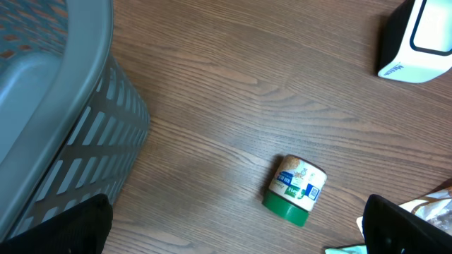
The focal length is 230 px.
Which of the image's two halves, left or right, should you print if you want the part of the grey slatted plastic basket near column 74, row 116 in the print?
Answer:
Left
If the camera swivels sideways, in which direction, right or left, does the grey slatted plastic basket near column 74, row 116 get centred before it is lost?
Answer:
Left
